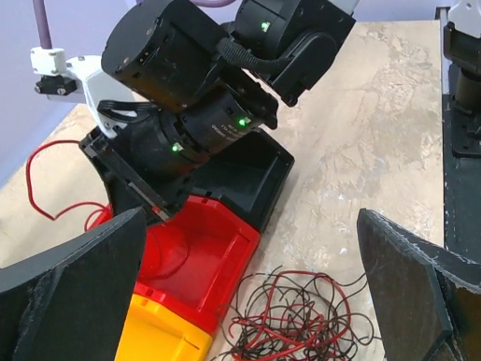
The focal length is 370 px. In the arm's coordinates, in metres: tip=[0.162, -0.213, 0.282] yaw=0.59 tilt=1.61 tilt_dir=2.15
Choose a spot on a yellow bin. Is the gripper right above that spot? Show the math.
Yellow bin: at (162, 346)
Where the gripper would land: below the picture
Error right in the picture ≈ -0.167 m
Error up in the picture ≈ 0.041 m
Picture right, in the arm's axes = (cos(yaw), sin(yaw)) = (cos(0.59), sin(0.59)) = (0.831, 0.556)
Picture up, in the arm's axes = (-sin(yaw), cos(yaw)) = (-0.556, 0.831)
Move = error right × picture right + error up × picture up = -0.167 × (0.831, 0.556) + 0.041 × (-0.556, 0.831) = (-0.162, -0.059) m
Target = tip + move = (0.162, -0.213) + (-0.162, -0.059) = (0.000, -0.272) m
Length of the move = √((-0.162)² + (-0.059)²) = 0.172 m
Lined up (within 0.02 m)? 0.172 ≥ 0.02, so no
